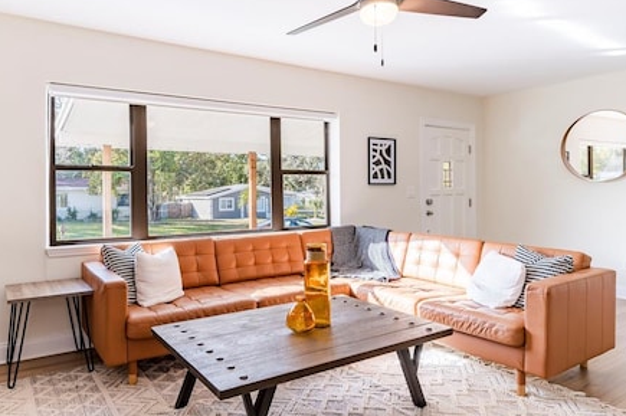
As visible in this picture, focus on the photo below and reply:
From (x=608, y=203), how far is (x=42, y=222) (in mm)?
5549

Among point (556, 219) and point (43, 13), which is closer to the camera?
point (43, 13)

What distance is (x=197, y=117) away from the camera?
12.9 ft

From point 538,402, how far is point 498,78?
3681 millimetres

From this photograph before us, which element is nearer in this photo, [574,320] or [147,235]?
[574,320]

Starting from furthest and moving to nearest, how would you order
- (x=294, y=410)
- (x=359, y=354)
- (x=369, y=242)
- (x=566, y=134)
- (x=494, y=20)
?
(x=566, y=134)
(x=369, y=242)
(x=494, y=20)
(x=294, y=410)
(x=359, y=354)

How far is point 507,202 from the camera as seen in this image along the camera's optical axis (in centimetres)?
611

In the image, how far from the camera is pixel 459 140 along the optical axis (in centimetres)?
606

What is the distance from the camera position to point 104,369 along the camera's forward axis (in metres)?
2.85

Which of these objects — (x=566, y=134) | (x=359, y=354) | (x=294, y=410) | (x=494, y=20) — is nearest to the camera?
(x=359, y=354)

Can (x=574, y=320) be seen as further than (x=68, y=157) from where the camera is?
No

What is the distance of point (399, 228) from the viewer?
5.41 m

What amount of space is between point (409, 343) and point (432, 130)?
4006 millimetres

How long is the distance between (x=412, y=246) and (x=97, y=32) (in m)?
3.07

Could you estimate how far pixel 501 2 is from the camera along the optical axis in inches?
120

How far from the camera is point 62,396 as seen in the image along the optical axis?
2.46 m

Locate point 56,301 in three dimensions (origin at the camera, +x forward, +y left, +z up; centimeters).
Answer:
(312, 186, -68)

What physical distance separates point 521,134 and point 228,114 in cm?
382

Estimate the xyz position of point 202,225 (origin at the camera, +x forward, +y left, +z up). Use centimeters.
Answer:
(400, 101, -15)

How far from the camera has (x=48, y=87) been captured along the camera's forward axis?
3.04 metres

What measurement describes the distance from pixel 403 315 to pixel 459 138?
4055mm

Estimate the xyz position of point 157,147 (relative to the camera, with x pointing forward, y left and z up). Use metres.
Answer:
(3.70, 1.33, 0.52)

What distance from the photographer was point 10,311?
2.87m
